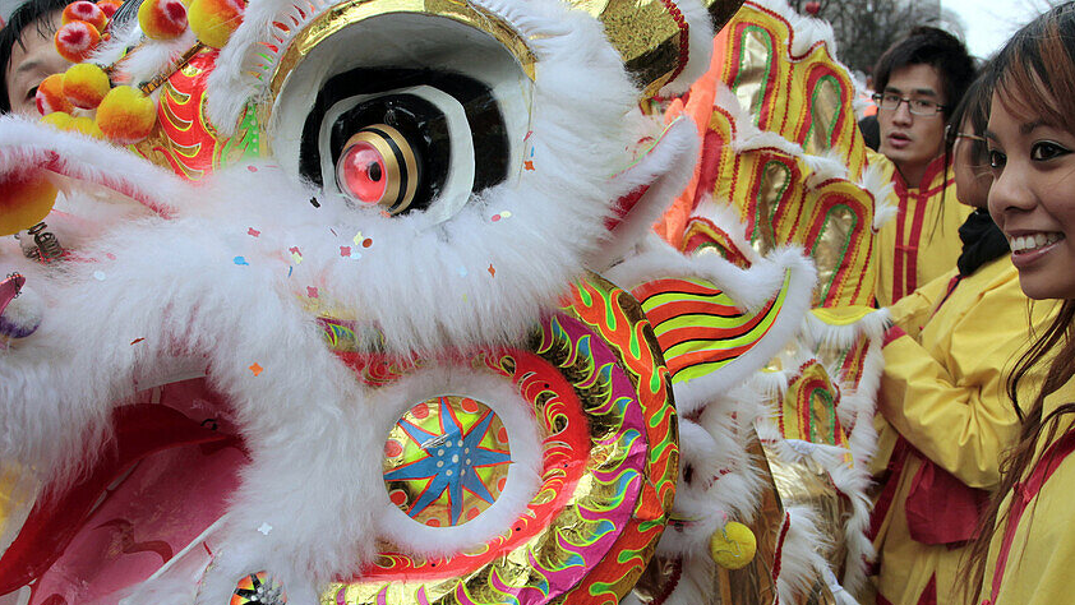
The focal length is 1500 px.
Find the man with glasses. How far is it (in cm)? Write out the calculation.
Position in the image: (918, 156)
Opposite edges: (912, 291), (926, 27)
Apparent size = √((926 − 912)² + (291 − 27)²) = 264 px
Physical size ≈ 54.5 cm
Distance = focal length × physical size ÷ apparent size = 1500 × 54.5 ÷ 264 = 309.7 cm
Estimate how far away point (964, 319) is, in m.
2.32
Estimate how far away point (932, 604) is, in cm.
240.8
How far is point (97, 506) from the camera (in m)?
1.48
